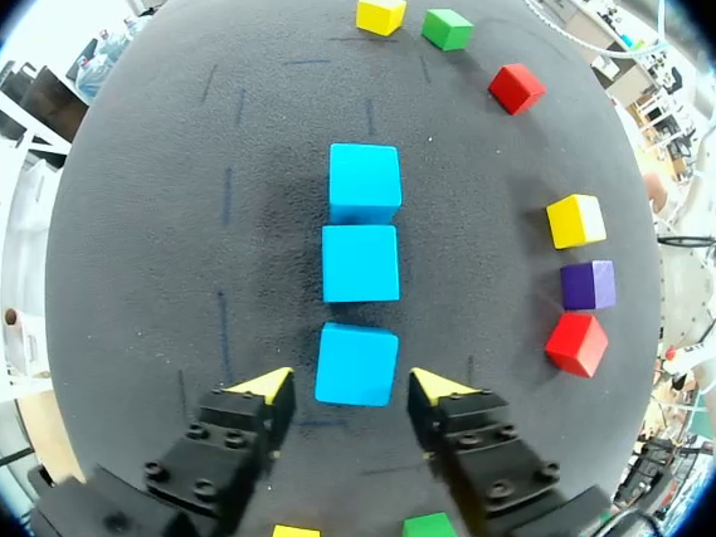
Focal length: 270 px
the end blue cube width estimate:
0.031 m
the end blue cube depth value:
0.099 m
